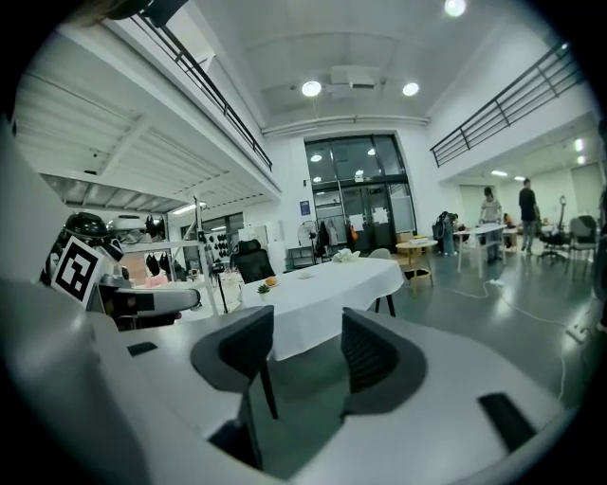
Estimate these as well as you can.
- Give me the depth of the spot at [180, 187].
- 253.0 cm
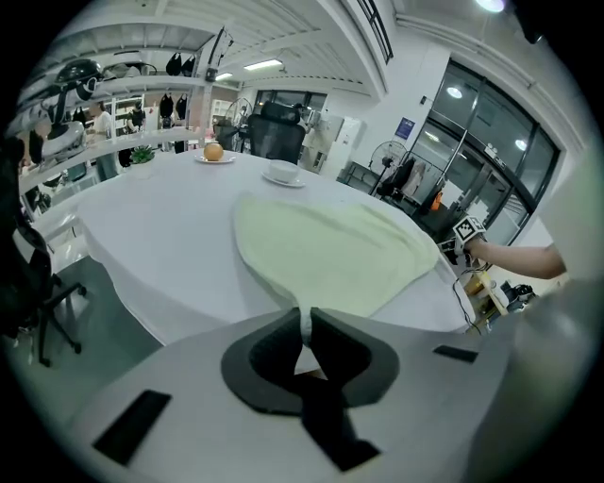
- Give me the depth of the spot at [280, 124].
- 99.1 cm
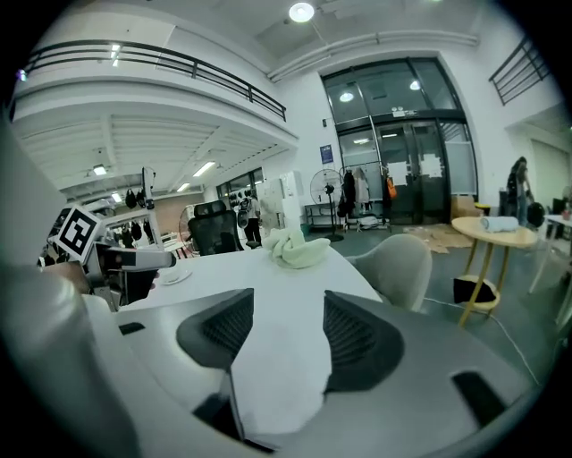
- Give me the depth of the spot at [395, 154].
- 232.2 cm
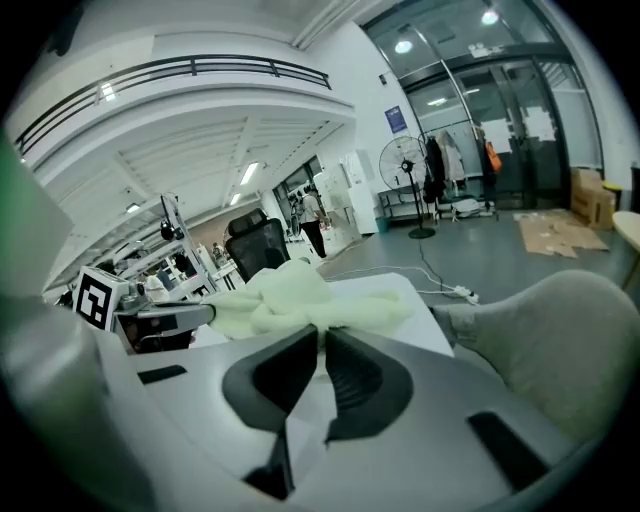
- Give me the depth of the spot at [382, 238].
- 247.7 cm
